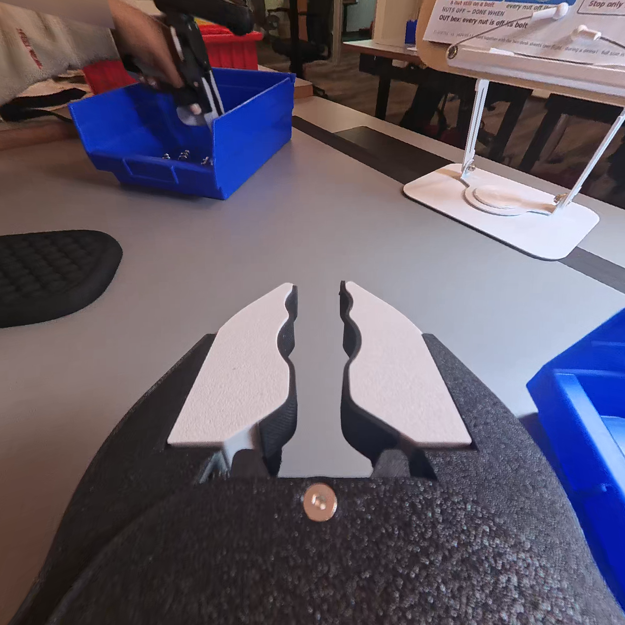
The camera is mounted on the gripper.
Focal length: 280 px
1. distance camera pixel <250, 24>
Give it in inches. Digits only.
14
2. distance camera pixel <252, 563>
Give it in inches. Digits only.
2
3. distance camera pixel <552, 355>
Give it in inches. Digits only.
9
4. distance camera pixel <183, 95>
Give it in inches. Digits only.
16
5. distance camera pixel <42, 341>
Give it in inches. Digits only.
10
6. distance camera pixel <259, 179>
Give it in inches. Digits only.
18
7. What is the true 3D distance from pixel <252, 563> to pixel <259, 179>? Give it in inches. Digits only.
19
